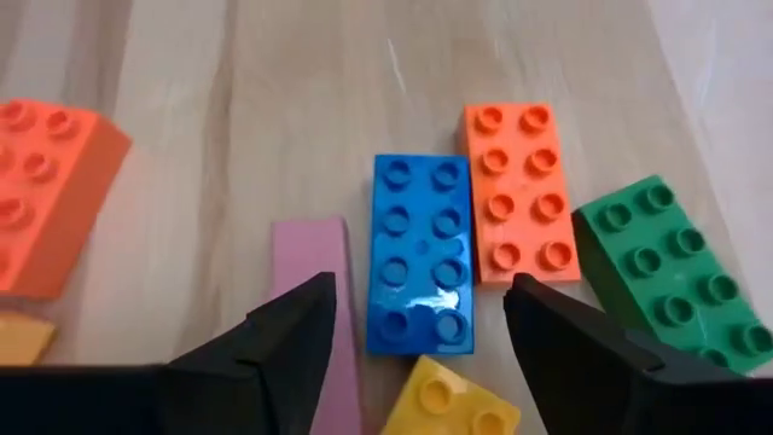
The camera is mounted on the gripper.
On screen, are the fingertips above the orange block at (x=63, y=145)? no
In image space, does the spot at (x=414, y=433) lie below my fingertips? yes
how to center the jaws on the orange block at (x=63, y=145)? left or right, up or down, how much 4.7 inches left, 1.3 inches up
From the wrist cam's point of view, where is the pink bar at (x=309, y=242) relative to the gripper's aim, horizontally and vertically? 1.4 inches left, 0.2 inches up
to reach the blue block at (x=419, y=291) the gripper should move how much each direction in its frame 0.0 inches left, 0.2 inches down, 0.3 inches forward
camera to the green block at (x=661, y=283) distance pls 4.7 inches
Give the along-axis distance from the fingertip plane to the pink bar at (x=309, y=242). 0.8 inches
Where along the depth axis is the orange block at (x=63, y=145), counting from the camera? 5.2 inches
